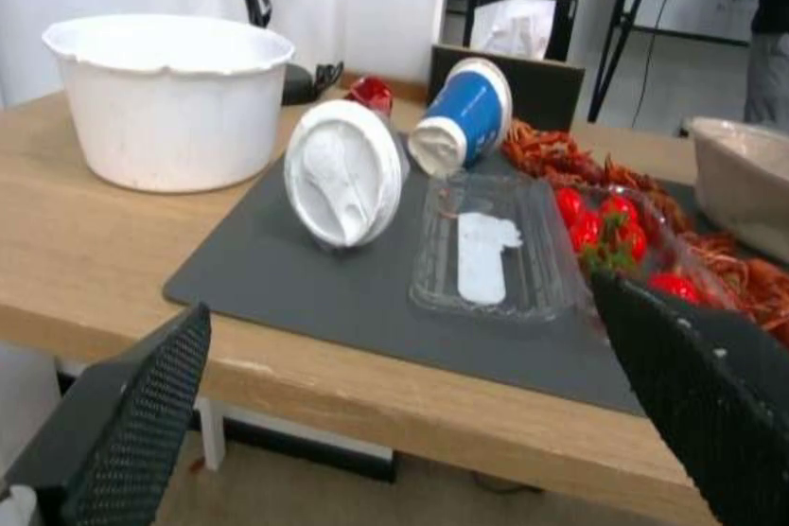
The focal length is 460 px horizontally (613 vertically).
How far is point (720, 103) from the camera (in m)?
2.515
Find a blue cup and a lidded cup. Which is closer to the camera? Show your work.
Blue cup: at (464, 114), depth: about 49.9 cm
Lidded cup: at (341, 170), depth: about 34.4 cm
Depths: 34.4 < 49.9
Answer: lidded cup
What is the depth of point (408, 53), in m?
0.790
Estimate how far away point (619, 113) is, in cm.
263.9
